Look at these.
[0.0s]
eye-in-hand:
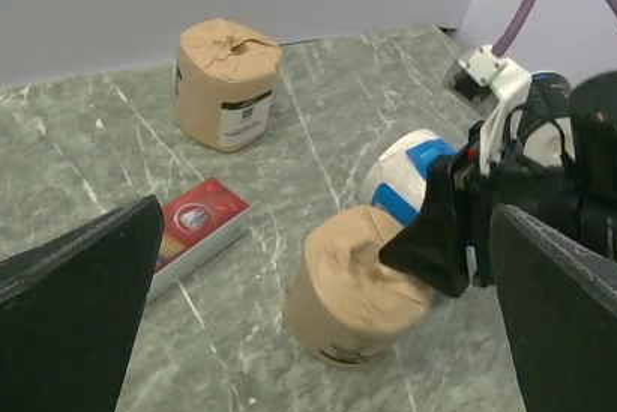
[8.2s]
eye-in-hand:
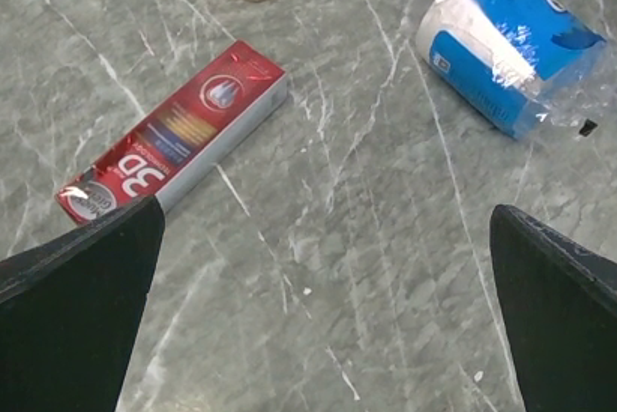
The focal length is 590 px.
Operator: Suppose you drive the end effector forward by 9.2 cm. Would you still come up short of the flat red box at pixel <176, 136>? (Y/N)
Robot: Y
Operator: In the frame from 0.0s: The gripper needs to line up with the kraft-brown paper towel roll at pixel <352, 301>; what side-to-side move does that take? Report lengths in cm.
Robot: right: 0.9 cm
